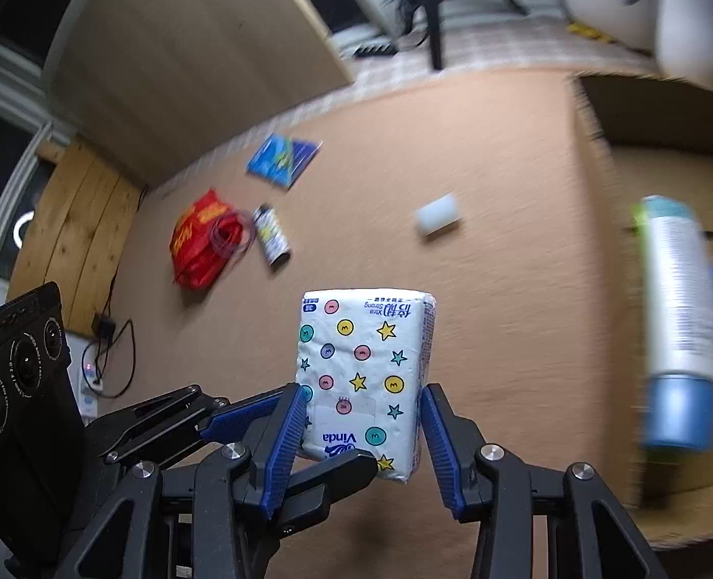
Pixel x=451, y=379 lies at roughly 0.179 m from the camera.
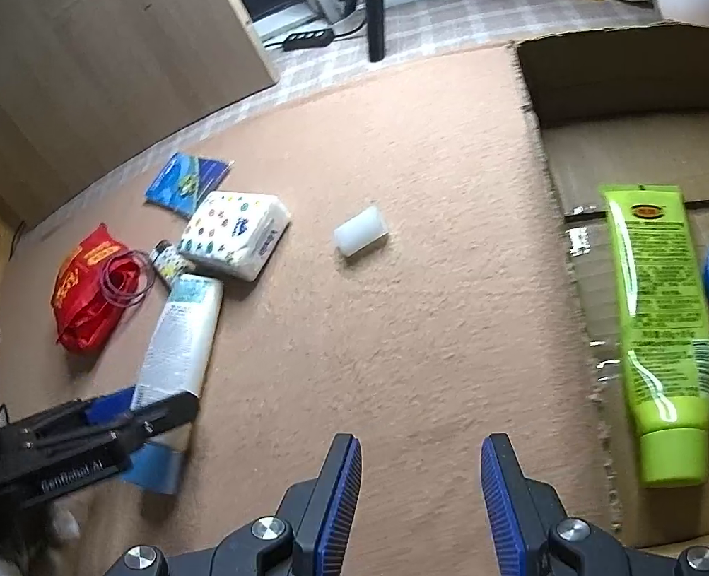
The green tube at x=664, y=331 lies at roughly 0.146 m from the camera.
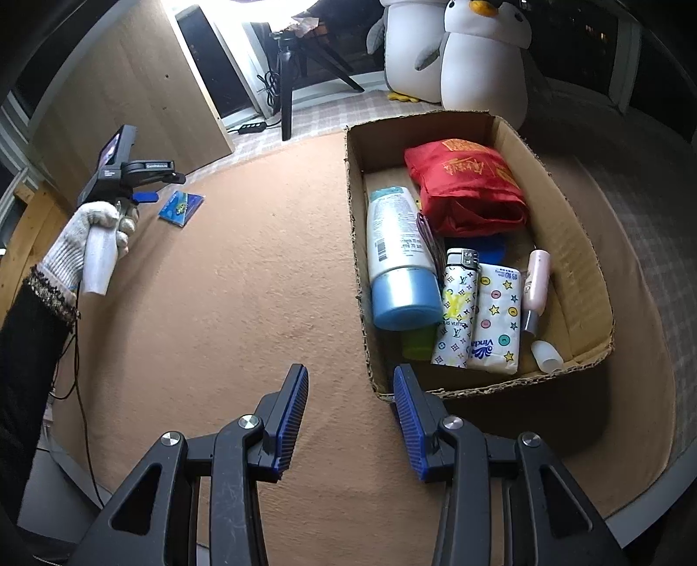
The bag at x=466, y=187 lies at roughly 0.184 m from the camera.
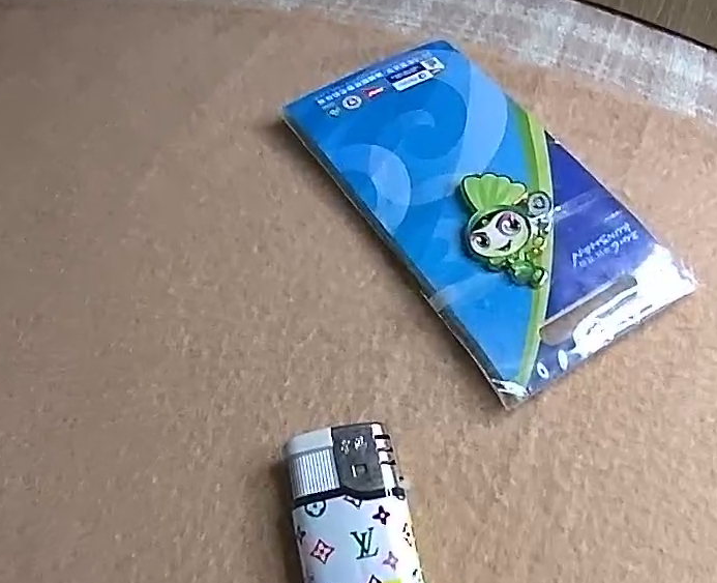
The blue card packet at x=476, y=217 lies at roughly 0.153 m from the camera.
